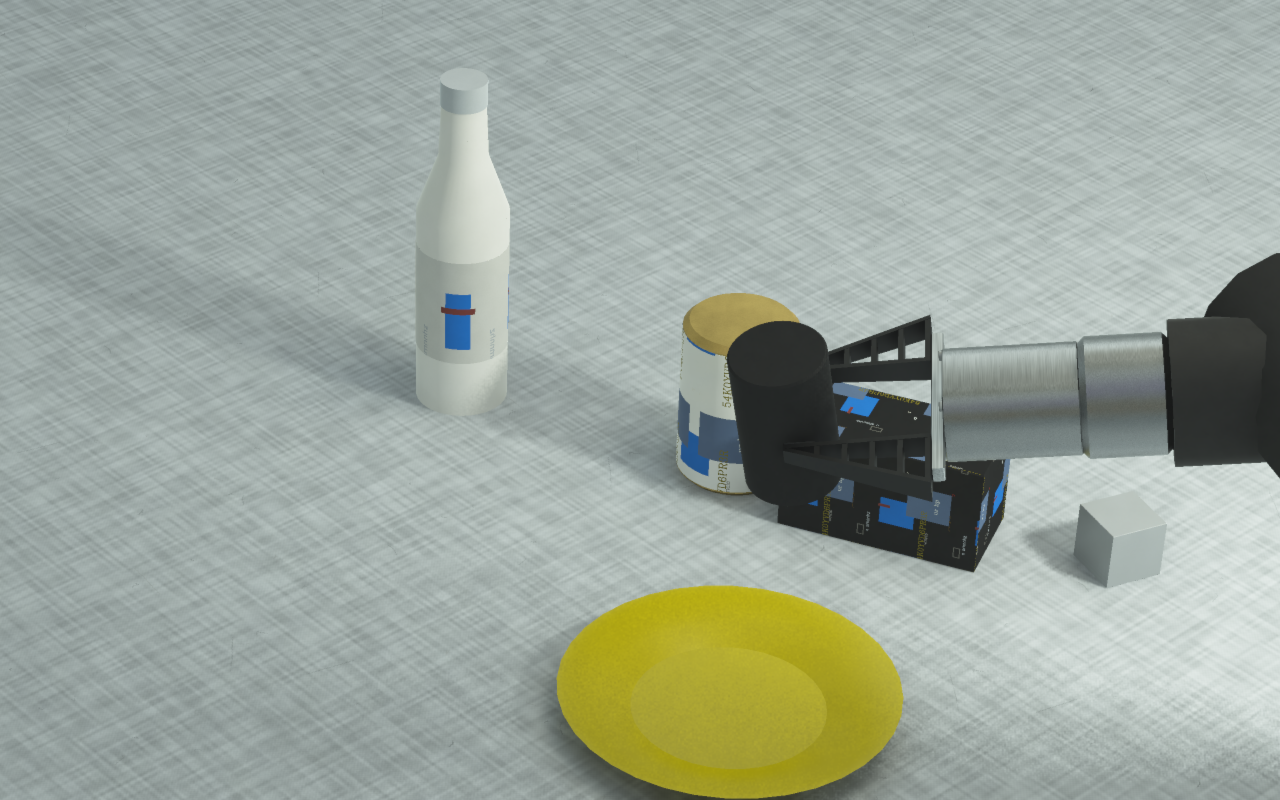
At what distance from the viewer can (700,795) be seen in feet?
6.146

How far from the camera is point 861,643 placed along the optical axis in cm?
199.8

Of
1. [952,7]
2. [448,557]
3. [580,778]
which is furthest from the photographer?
[952,7]

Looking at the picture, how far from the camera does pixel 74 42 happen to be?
8.674ft

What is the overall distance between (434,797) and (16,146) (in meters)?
0.810

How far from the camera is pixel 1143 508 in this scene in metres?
2.088

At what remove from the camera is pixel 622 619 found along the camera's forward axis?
2011 millimetres

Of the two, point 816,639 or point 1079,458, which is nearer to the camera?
point 816,639

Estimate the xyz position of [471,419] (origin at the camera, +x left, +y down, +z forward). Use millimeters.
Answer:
(110, 13, 2215)

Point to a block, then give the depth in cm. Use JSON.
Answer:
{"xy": [1120, 539], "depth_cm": 206.5}

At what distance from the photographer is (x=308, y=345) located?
2.284 m

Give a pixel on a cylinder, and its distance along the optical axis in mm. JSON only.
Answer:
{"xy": [782, 408], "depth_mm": 1542}

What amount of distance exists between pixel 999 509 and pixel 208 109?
759mm

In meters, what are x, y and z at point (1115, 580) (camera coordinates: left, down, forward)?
(-0.291, 0.111, 2.081)

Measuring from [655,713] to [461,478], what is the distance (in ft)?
0.884

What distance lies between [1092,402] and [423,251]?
72.9cm

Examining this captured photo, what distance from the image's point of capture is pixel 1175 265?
2.416m

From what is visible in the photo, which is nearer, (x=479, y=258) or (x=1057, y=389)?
(x=1057, y=389)

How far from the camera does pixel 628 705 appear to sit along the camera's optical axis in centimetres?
196.0
